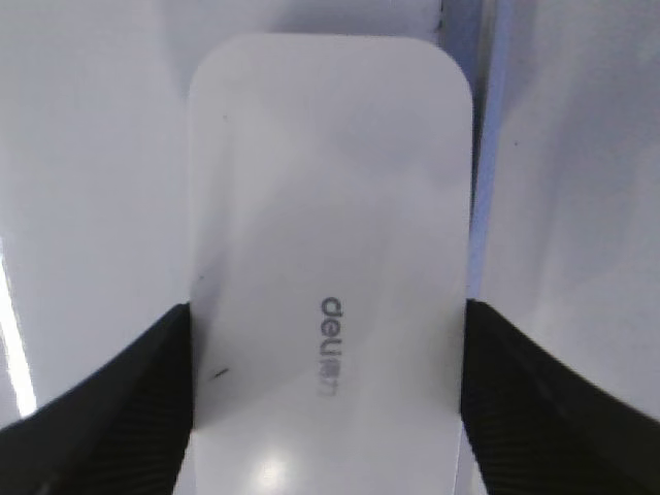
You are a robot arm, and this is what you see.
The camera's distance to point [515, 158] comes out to 6.1 inches.
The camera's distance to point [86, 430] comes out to 2.8 inches.
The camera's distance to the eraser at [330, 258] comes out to 4.2 inches.
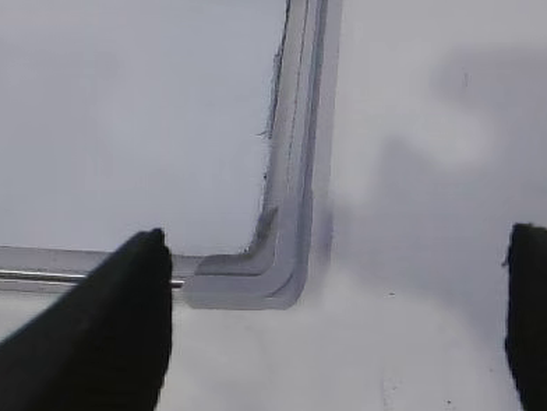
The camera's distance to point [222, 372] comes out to 12.1 inches.
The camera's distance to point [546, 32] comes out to 14.5 inches.
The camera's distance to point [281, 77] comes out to 14.2 inches.
